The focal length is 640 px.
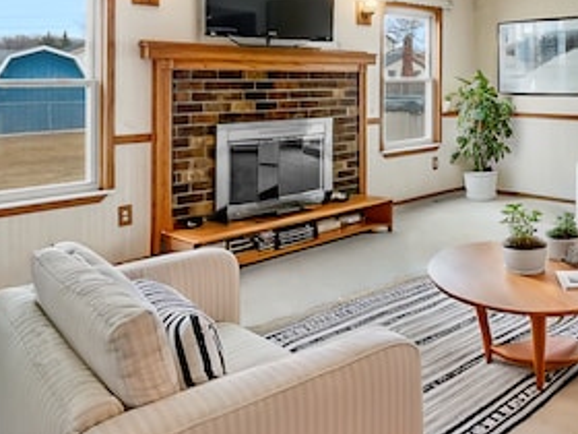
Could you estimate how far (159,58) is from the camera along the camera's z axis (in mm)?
4292

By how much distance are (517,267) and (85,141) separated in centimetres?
285

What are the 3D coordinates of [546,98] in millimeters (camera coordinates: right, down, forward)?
(2541, -1162, 5947)

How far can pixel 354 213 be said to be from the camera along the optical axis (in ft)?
16.8

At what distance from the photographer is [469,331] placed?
316 centimetres

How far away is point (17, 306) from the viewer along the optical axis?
1.86 metres

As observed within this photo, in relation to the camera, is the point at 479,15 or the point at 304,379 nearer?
the point at 304,379

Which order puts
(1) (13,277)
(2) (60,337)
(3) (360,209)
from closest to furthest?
1. (2) (60,337)
2. (1) (13,277)
3. (3) (360,209)

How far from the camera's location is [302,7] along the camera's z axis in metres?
4.92

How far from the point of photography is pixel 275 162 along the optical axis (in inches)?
194

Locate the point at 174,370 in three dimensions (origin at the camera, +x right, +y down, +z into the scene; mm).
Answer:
(-221, 304, 1447)

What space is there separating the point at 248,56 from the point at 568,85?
10.5ft

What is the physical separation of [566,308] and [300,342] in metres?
1.28

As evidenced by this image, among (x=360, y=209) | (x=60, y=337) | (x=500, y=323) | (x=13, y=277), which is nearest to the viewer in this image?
(x=60, y=337)

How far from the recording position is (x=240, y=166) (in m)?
4.74

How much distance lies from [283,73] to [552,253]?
106 inches

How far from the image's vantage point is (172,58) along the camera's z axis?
169 inches

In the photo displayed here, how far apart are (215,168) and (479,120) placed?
9.31 ft

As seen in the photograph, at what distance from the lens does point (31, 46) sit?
4043mm

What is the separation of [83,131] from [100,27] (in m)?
0.66

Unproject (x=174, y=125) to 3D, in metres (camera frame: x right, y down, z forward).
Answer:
(-0.74, -0.64, 4.46)

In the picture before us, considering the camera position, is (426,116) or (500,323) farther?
(426,116)
